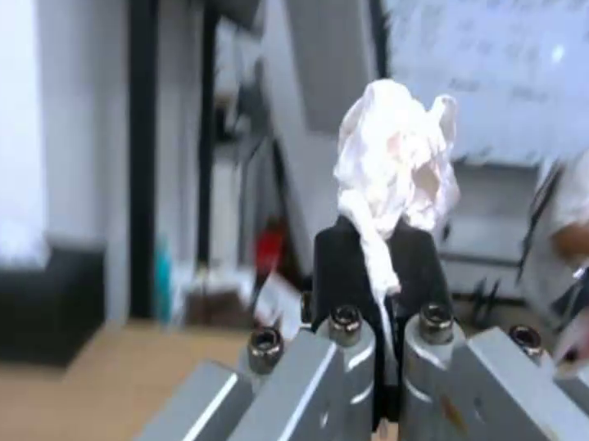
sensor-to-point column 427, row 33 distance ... 254 centimetres
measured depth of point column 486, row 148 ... 272 centimetres
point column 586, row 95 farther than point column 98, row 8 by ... 194 centimetres
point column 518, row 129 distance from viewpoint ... 269 centimetres
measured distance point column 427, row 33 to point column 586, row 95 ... 120 centimetres
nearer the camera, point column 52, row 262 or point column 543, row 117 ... Point column 52, row 262
